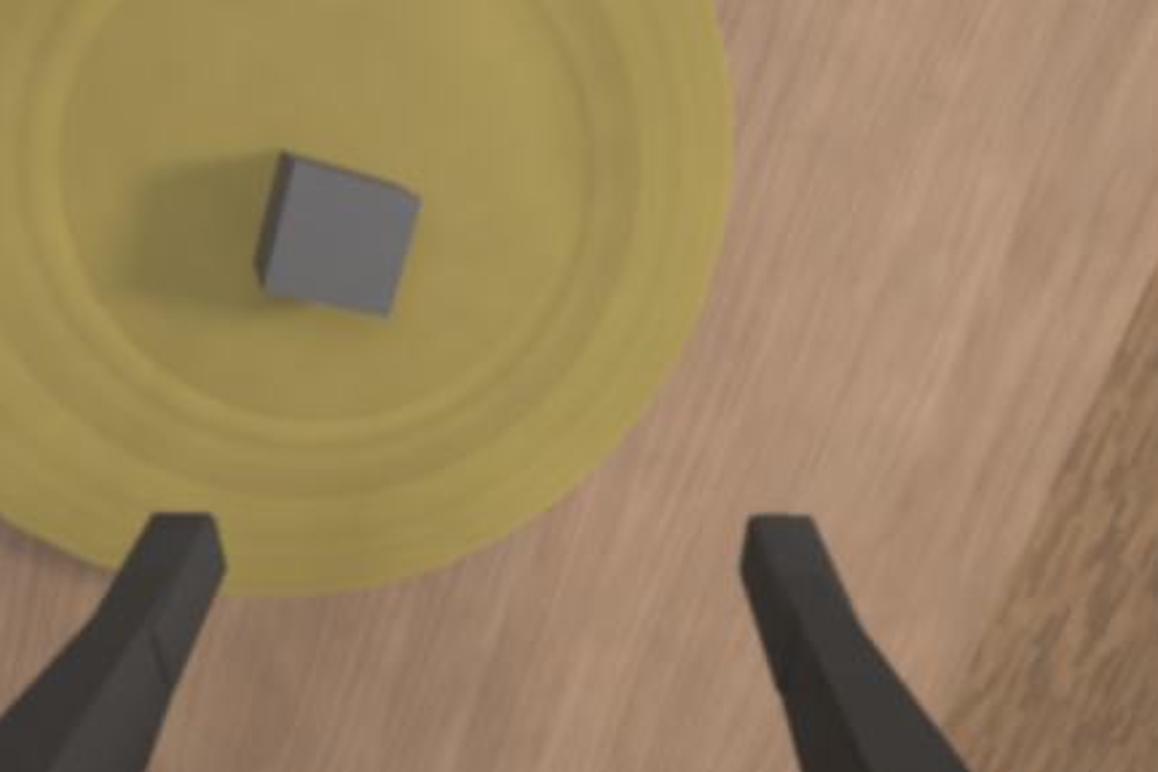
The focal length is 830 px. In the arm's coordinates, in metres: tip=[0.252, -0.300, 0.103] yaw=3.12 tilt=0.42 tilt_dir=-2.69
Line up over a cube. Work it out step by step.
Cube: pixel (333, 237)
Where the gripper would land: (325, 295)
Offset right in the picture ≈ 0.003 m
Offset up in the picture ≈ 0.016 m
Picture right, in the arm's axes = (cos(yaw), sin(yaw)) = (cos(3.12), sin(3.12)) = (-1.000, 0.022)
Picture up, in the arm's axes = (-sin(yaw), cos(yaw)) = (-0.022, -1.000)
Move = offset right × picture right + offset up × picture up = 0.003 × (-1.000, 0.022) + 0.016 × (-0.022, -1.000) = (-0.003, -0.016) m
Goal = tip + move = (0.252, -0.300) + (-0.003, -0.016) = (0.249, -0.316) m
Distance to move = √((-0.003)² + (-0.016)²) = 0.016 m
Lined up to begin with (within 0.02 m)? 0.016 < 0.02, so yes
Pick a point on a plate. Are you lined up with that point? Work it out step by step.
Plate: pixel (199, 20)
Where the gripper would land: (325, 295)
Offset right in the picture ≈ -0.024 m
Offset up in the picture ≈ 0.071 m
Picture right, in the arm's axes = (cos(yaw), sin(yaw)) = (cos(3.12), sin(3.12)) = (-1.000, 0.022)
Picture up, in the arm's axes = (-sin(yaw), cos(yaw)) = (-0.022, -1.000)
Move = offset right × picture right + offset up × picture up = -0.024 × (-1.000, 0.022) + 0.071 × (-0.022, -1.000) = (0.022, -0.072) m
Goal = tip + move = (0.252, -0.300) + (0.022, -0.072) = (0.274, -0.372) m
Distance to move = √(0.022² + (-0.072)²) = 0.075 m
Lined up (within 0.02 m)? 0.075 ≥ 0.02, so no
